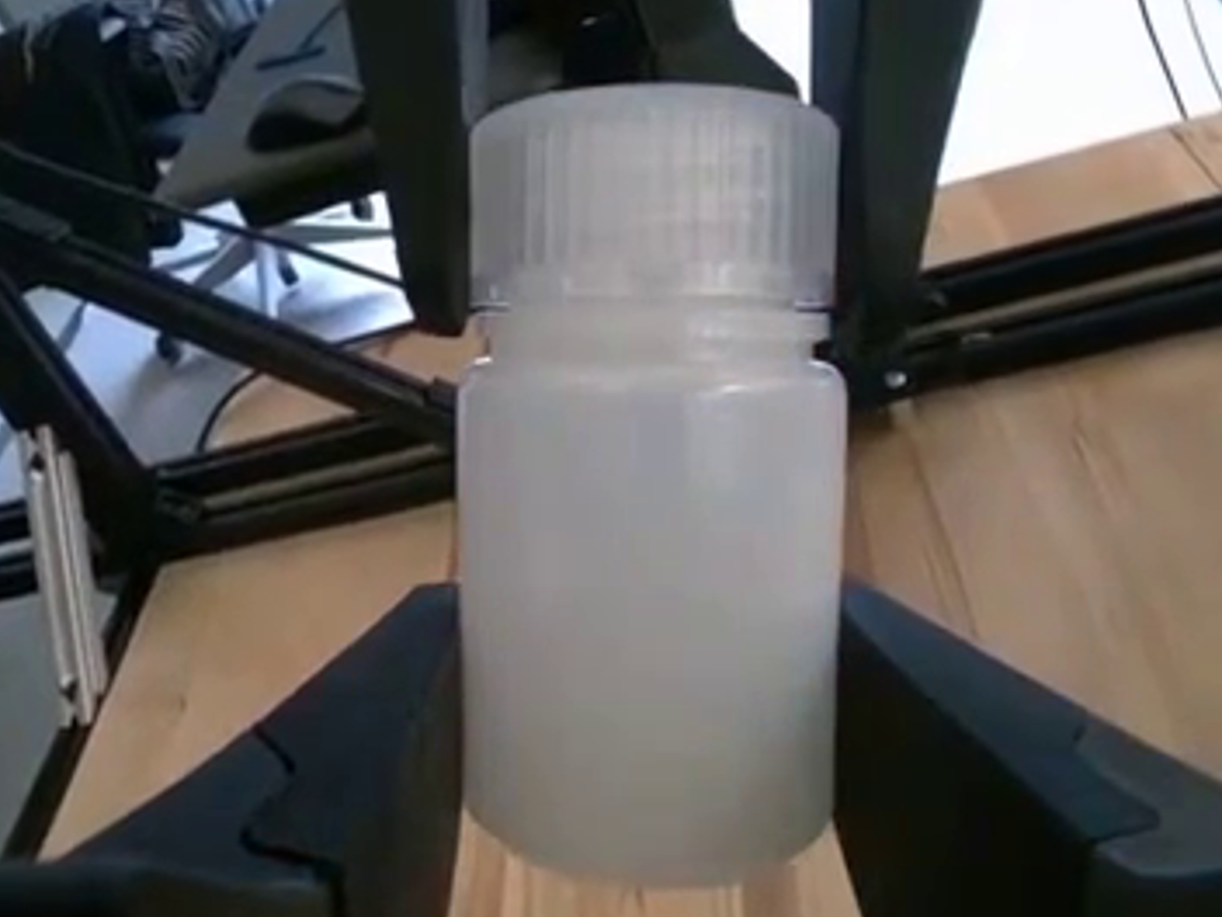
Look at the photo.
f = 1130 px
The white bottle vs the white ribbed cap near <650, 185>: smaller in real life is the white ribbed cap.
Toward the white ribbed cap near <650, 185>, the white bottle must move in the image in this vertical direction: up.
